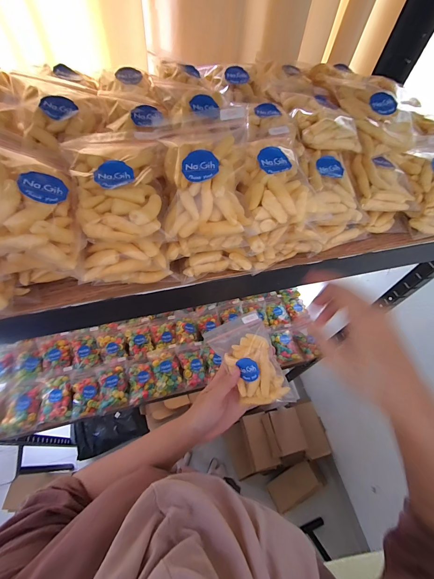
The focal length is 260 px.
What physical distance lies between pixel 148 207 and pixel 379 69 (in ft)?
1.56

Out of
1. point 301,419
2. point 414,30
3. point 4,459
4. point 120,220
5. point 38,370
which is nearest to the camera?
point 120,220

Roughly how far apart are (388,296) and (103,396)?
26.50 inches

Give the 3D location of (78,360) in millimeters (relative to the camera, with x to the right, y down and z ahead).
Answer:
(-356, 184, 674)

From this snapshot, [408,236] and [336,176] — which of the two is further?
[408,236]

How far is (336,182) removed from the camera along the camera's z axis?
0.26m

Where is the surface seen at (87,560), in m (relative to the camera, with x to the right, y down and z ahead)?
(-0.097, 0.202, 0.195)

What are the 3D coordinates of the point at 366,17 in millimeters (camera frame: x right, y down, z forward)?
(218, -397, 381)

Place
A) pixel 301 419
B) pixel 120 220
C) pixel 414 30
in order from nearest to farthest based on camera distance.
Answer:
pixel 120 220, pixel 414 30, pixel 301 419

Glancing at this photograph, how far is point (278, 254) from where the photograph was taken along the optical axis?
0.27 meters

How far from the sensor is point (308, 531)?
1.13 m

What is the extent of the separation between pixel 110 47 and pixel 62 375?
2.189ft

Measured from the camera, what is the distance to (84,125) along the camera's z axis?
0.23 metres

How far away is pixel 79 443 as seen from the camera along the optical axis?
3.620 feet

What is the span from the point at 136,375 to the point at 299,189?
60.3 centimetres

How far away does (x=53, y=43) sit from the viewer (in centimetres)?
32.6

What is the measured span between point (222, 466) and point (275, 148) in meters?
1.35

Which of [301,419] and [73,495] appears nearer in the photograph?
[73,495]

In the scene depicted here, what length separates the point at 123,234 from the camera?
19.4 centimetres

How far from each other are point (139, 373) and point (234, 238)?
1.787 ft

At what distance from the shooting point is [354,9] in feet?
1.24

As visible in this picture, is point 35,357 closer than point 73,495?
No

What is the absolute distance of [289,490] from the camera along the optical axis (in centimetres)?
111.4
